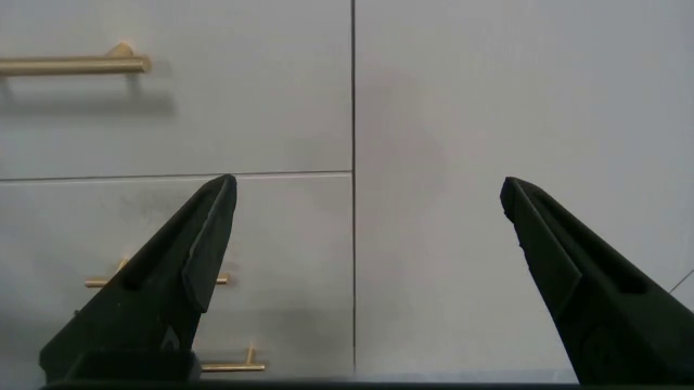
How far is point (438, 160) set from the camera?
11.49 inches

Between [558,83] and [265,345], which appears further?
[265,345]

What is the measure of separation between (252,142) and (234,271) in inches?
6.87

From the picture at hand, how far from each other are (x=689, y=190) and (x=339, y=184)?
12.84 inches

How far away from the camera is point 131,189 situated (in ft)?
0.977

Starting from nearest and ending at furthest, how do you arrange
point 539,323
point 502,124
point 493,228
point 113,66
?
point 113,66
point 502,124
point 493,228
point 539,323

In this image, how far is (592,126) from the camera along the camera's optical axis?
0.272 meters

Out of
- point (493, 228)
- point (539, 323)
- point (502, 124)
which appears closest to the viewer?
point (502, 124)

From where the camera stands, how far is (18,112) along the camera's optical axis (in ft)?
0.808

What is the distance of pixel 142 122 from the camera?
0.838 ft

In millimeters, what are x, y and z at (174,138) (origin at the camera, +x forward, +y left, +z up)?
(266, 127, 42)

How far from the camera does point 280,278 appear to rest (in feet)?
1.310

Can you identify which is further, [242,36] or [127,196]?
[127,196]

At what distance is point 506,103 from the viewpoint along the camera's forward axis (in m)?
0.256

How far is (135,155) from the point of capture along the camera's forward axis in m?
0.275

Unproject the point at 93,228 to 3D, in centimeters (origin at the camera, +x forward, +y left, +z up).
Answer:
(32.9, 23.2, -3.2)

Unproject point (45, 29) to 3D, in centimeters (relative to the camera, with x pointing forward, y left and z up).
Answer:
(21.1, 17.7, 9.8)

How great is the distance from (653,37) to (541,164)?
109 millimetres

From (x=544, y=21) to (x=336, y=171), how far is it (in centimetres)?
17.6

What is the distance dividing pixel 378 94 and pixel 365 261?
0.646 feet

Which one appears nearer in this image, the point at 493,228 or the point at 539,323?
the point at 493,228

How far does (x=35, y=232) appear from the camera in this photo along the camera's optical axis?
1.080 ft

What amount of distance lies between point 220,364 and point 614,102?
0.597 metres
